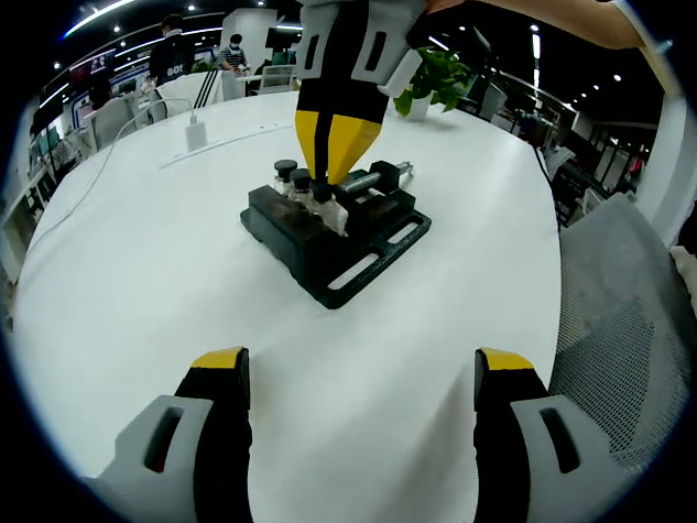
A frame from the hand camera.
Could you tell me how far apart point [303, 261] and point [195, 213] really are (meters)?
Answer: 0.162
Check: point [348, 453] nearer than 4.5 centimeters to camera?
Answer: No
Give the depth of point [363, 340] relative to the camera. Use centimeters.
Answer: 14.7
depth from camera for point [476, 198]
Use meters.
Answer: 0.312
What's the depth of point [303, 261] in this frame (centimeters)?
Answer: 15.2
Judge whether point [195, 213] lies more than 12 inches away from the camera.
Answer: No
